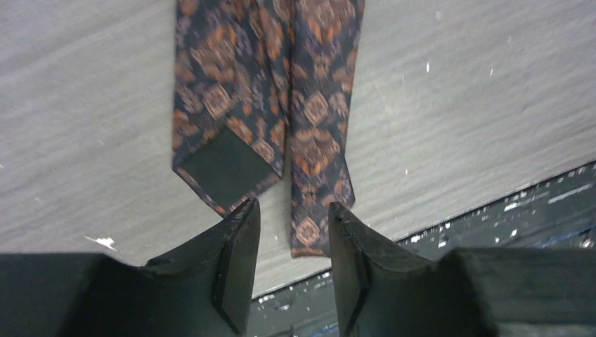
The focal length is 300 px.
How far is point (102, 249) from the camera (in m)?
0.23
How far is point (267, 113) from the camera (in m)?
0.21
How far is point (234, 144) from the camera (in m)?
0.21
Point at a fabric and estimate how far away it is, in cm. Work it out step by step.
Pixel: (266, 50)
Endpoints: (173, 124), (346, 129)
Size in pixels = sqrt((346 - 173)^2 + (129 - 124)^2) = 173 px
True size ≈ 11.8 cm
Distance = focal length * true size / size in pixels = 300 * 11.8 / 173 = 20.5 cm
